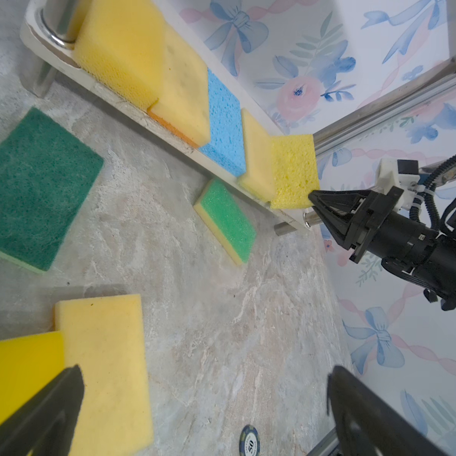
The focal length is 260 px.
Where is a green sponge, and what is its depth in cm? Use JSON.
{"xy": [14, 209], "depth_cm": 18.7}
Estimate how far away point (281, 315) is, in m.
0.464
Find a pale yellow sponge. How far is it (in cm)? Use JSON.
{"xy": [120, 41], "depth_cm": 20.8}
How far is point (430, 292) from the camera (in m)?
0.323
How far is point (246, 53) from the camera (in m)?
0.586
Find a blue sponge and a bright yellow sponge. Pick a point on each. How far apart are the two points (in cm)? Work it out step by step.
Blue sponge: at (224, 149), depth ≈ 31.1 cm
Bright yellow sponge: at (295, 168), depth ≈ 40.4 cm
Gap in the image plane ≈ 12.0 cm
Depth gap = 40.4 - 31.1 = 9.3 cm
Straight-line distance = √(gap in the image plane² + depth gap²) = √(12.0² + 9.3²) = 15.2 cm
